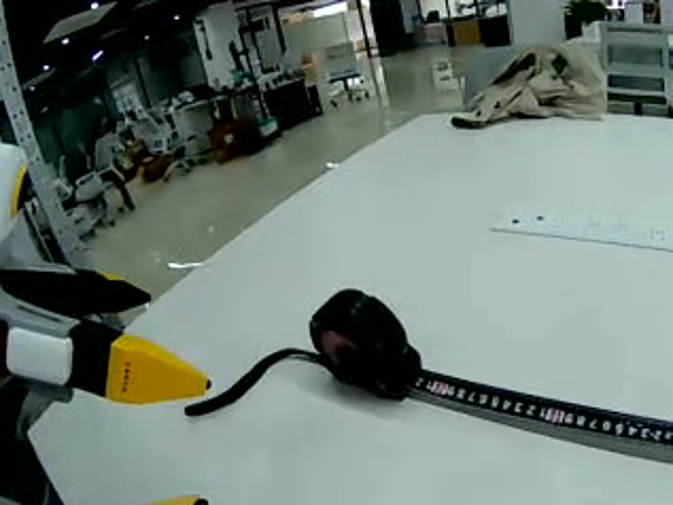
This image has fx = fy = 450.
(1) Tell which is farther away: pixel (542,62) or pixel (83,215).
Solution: Pixel (83,215)
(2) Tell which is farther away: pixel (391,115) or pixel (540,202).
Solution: Pixel (391,115)
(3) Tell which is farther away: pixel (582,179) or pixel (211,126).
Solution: Pixel (211,126)
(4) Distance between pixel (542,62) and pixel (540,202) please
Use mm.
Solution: Approximately 727 millimetres
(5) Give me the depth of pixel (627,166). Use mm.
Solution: Approximately 624 millimetres
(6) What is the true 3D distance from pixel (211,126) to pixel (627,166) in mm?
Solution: Approximately 5061 millimetres
